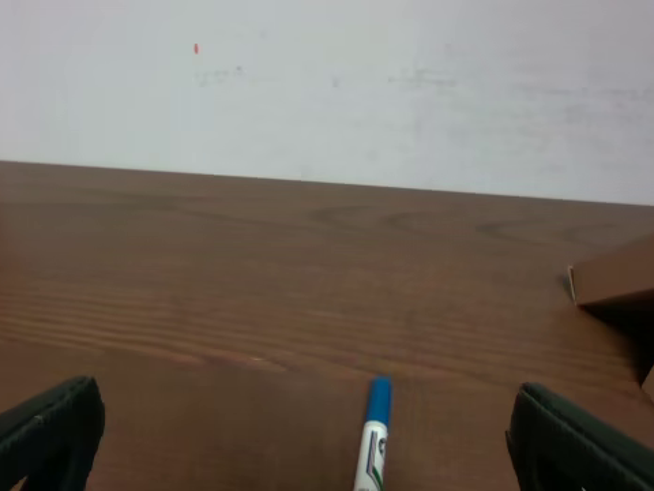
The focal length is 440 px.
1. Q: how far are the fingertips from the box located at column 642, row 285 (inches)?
13.1 in.
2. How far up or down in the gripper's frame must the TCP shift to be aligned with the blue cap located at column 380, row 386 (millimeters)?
The TCP, moving up or down in the gripper frame to center on the blue cap located at column 380, row 386, needs to go 149 mm down.
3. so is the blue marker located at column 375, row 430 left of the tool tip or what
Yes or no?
no
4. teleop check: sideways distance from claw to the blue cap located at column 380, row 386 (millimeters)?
That's 53 mm right.
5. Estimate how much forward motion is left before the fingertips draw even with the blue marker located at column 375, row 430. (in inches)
4.8 in.
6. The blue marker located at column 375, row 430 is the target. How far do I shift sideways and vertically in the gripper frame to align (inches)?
It's 1.7 in right and 5.7 in down in the gripper's frame.
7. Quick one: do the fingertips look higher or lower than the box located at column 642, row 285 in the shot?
In the shot, the fingertips appear lower than the box located at column 642, row 285.
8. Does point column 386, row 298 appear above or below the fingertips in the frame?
In the frame, point column 386, row 298 is above the fingertips.
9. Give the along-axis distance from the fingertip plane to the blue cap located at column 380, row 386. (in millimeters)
161 mm along the approach axis.
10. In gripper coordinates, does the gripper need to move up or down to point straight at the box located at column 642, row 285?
In the end effector's frame, the vertical direction toward the box located at column 642, row 285 is down.
